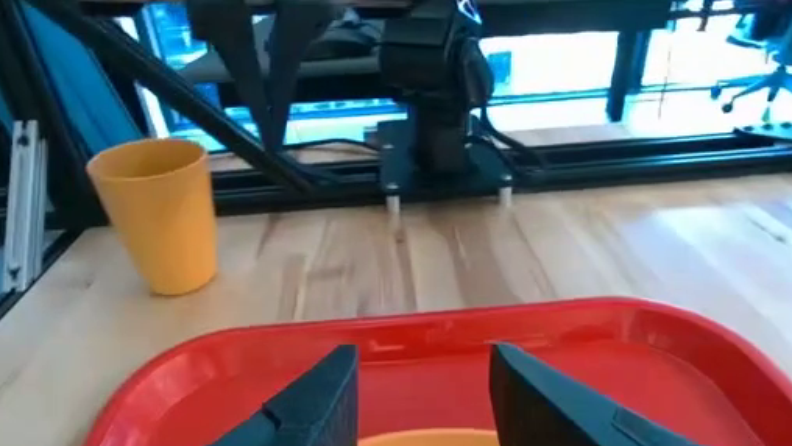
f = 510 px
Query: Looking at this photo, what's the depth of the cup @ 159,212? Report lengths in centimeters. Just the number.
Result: 36.2
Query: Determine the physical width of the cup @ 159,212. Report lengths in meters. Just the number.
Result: 0.074
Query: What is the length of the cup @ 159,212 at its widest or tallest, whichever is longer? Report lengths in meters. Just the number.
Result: 0.122
